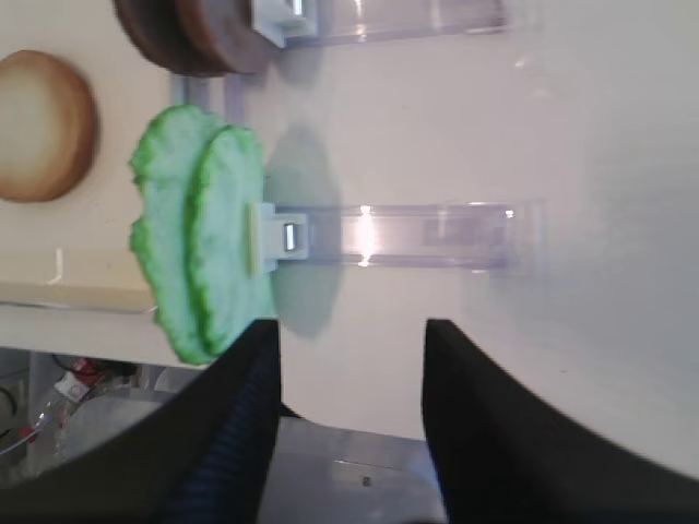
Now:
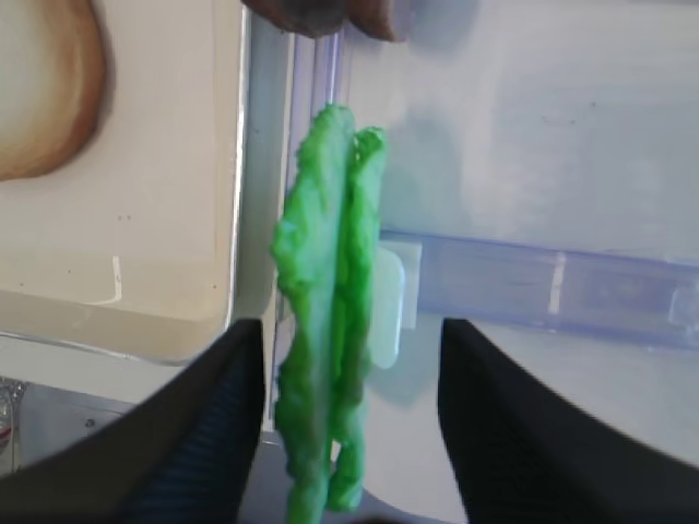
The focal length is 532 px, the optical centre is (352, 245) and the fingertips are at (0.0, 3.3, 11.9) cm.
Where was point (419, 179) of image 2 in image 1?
[301, 169]
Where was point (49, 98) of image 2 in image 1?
[58, 143]
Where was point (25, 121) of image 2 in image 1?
[43, 160]
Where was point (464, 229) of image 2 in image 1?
[337, 201]
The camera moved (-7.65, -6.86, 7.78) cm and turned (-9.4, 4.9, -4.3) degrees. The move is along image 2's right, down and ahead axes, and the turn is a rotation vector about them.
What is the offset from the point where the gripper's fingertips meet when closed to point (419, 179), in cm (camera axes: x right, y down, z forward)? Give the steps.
Match in image 1: (301, 169)
Lens distortion: small
With the camera's turn undone = (301, 169) rotated by (9.4, -4.9, 4.3) degrees = (261, 70)
Parallax in x = 261 - 419 = -158 px
Pixels from centre = 261 - 352 = -91 px
Depth = (focal length · move right - pixels from centre · move ahead) / parallax = (532 · (-7.65) - (-91) · 7.78) / (-158) = (-4069.8 - (-707.98)) / (-158) = -3361.82 / (-158) = 21.3 cm
Right of the camera = (x - centre x) · depth / focal length = (419 - 352) · 21.3 / 532 = 2.7 cm
Down from the camera = (y - centre y) · depth / focal length = (179 - 245) · 21.3 / 532 = -2.6 cm
From the fingertips = (right, down, depth) - fingertips = (2.7, -2.6, 21.3) - (0.0, 3.3, 11.9) = (2.7, -5.9, 9.4) cm
Is that point where the fingertips would close? no
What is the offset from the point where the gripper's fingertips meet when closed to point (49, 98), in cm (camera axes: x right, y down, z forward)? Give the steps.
Match in image 1: (58, 143)
Lens distortion: small
With the camera's turn undone = (58, 143) rotated by (9.4, -4.9, 4.3) degrees = (-9, 14)
Parallax in y = 14 - 98 = -84 px
Pixels from centre = 14 - 245 = -231 px
Depth = (focal length · move down - pixels from centre · move ahead) / parallax = (532 · (-6.86) - (-231) · 7.78) / (-84) = (-3649.52 - (-1797.18)) / (-84) = -1852.34 / (-84) = 22.1 cm
Right of the camera ≈ -12.5 cm
Down from the camera ≈ -6.0 cm
From the fingertips = (right, down, depth) - fingertips = (-12.5, -6.0, 22.1) - (0.0, 3.3, 11.9) = (-12.5, -9.3, 10.2) cm
Is that point where the fingertips would close? no
